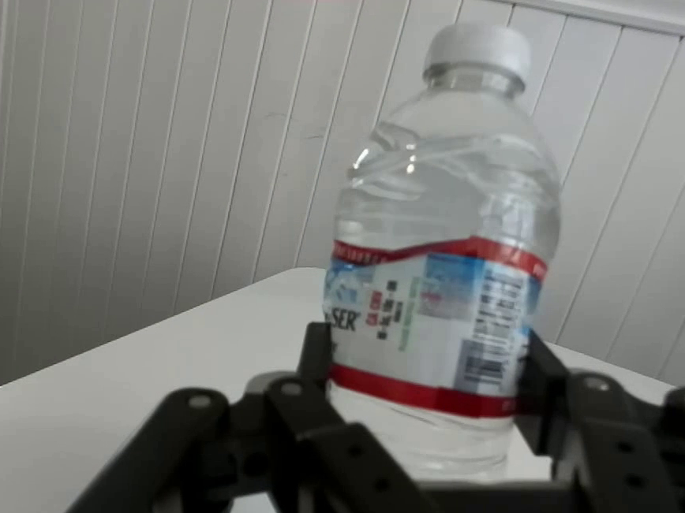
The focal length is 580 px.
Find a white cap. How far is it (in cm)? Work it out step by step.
Pixel: (479, 50)
Edges: (430, 44), (530, 56)
Apparent span = sqrt((530 - 430)^2 + (56 - 44)^2) = 101 px
Real span ≈ 2.7 cm
Depth = focal length * real span / apparent span = 580 * 2.7 / 101 = 15.5 cm
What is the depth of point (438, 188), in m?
0.143
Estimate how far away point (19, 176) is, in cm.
134.2
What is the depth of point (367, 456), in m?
0.093
